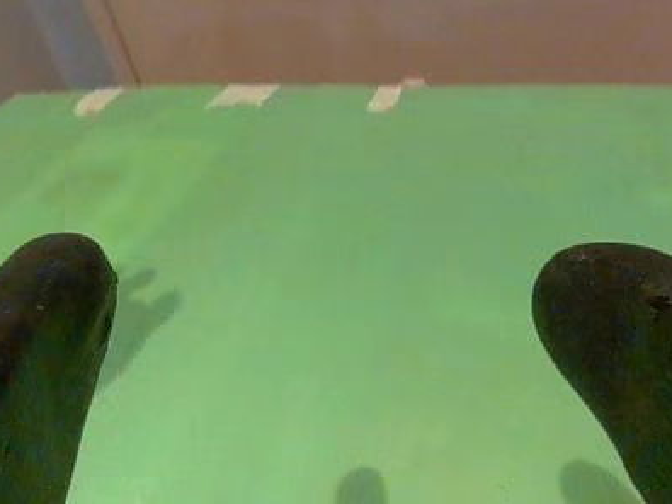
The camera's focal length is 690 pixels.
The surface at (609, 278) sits 8.9 cm from the camera.
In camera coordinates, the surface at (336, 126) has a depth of 40.8 cm.
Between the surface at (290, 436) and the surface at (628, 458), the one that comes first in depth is the surface at (628, 458).
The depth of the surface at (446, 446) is 23.3 cm.
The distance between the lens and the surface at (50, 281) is 8.2 cm.
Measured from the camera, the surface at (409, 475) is 22.7 cm away.
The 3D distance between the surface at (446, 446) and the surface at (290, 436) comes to 5.4 cm.
